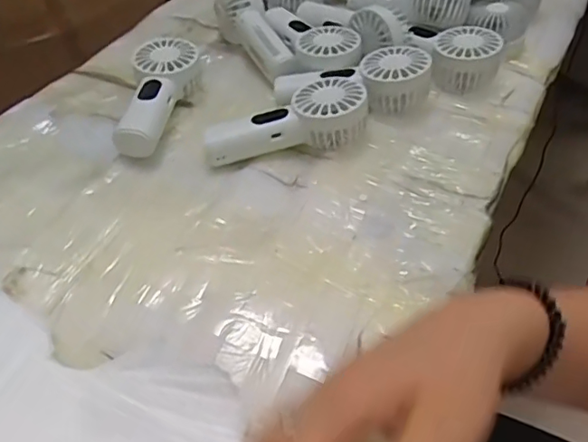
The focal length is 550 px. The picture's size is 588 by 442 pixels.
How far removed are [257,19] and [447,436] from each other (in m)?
0.444

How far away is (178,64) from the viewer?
49.4 cm

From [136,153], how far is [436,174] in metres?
0.247

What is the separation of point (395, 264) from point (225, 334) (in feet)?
0.421

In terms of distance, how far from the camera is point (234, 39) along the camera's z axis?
0.574m

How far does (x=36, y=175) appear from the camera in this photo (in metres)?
0.462

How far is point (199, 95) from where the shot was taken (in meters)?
0.527

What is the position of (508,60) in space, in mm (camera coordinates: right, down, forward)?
(213, -159, 542)

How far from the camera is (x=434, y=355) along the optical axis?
23.0 centimetres

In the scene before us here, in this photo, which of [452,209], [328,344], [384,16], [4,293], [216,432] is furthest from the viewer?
[384,16]

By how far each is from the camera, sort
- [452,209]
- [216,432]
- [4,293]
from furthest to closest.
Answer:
[452,209], [4,293], [216,432]

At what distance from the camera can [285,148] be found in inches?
17.73

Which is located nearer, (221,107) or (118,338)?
(118,338)

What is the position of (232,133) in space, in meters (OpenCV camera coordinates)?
(-0.051, -0.071, 0.445)

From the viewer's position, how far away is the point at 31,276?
384 millimetres

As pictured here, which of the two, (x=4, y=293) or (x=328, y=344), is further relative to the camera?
(x=4, y=293)

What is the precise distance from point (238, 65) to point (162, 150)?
14.0 cm

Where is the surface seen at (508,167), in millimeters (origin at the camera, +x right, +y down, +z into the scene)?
(183, -46, 467)

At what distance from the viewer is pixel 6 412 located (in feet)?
1.053

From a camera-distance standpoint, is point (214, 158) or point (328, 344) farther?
point (214, 158)

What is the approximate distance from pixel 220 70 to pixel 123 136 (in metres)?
0.157

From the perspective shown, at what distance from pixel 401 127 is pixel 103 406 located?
1.044 feet

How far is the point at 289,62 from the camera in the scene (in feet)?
1.656
